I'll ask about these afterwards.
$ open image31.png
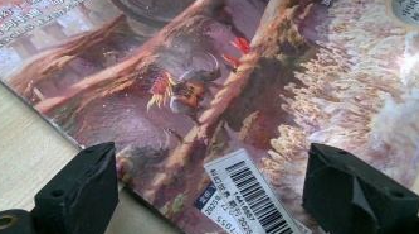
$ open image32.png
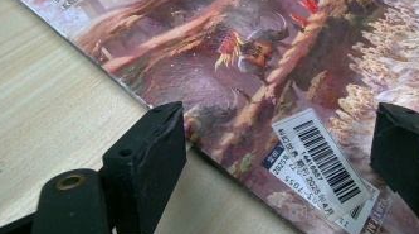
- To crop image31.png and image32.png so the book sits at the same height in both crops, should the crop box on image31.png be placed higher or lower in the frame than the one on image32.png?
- lower
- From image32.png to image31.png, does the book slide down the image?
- yes
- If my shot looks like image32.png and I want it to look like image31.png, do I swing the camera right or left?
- right
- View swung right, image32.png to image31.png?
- yes
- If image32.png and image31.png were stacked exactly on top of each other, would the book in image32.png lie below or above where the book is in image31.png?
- above
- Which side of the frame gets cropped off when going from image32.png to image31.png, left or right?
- left
